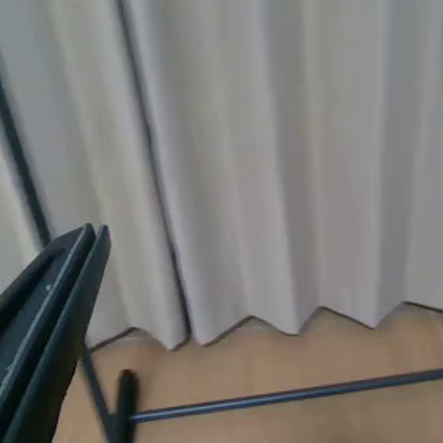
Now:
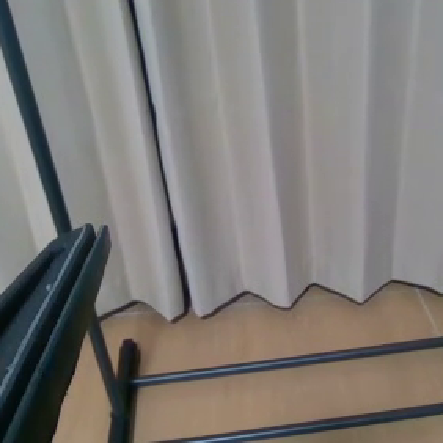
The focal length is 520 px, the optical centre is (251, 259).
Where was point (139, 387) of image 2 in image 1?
[137, 423]
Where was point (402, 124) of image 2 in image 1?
[418, 141]
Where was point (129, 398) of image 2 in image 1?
[127, 436]
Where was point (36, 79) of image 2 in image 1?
[24, 97]
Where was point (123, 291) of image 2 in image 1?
[119, 317]
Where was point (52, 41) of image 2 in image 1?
[41, 56]
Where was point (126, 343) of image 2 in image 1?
[124, 373]
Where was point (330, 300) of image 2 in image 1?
[341, 326]
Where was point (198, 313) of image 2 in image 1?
[200, 341]
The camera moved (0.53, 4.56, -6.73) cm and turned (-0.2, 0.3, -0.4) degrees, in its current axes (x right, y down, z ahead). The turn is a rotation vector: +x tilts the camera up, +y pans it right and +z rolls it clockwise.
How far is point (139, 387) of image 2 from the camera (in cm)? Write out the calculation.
In image 1: (137, 423)
Lens distortion: small
Corrected for the turn = (137, 423) rotated by (0.2, -0.3, 0.4) degrees = (133, 420)
Disparity in y = 420 - 387 = 33 px
Pixels from centre = 420 - 259 = 161 px
Depth = (focal length * move down - pixels from centre * move ahead) / disparity = (520 * 4.56 - 161 * (-6.73)) / 33 = (2371.2 - (-1083.53)) / 33 = 3454.73 / 33 = 104.7 cm
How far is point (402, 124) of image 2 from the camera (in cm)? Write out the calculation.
In image 1: (418, 141)
Lens distortion: small
Corrected for the turn = (418, 141) rotated by (0.2, -0.3, 0.4) degrees = (416, 140)
Disparity in y = 140 - 124 = 16 px
Pixels from centre = 140 - 259 = -119 px
Depth = (focal length * move down - pixels from centre * move ahead) / disparity = (520 * 4.56 - (-119) * (-6.73)) / 16 = (2371.2 - 800.87) / 16 = 1570.33 / 16 = 98.1 cm
